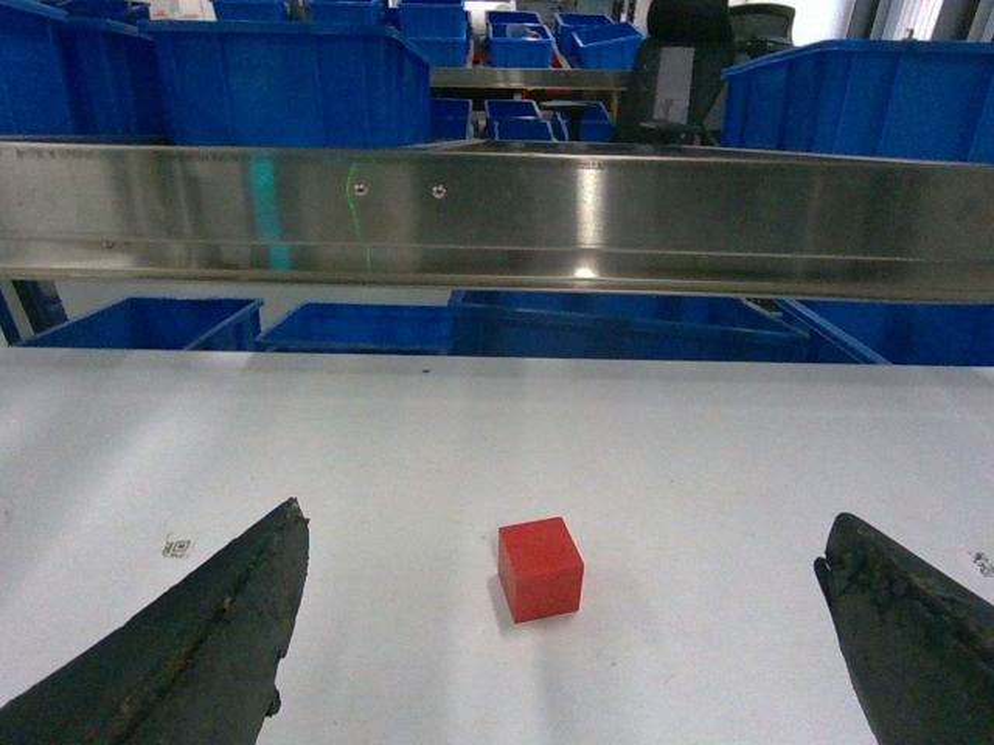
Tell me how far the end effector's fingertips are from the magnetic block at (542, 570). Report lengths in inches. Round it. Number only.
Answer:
8
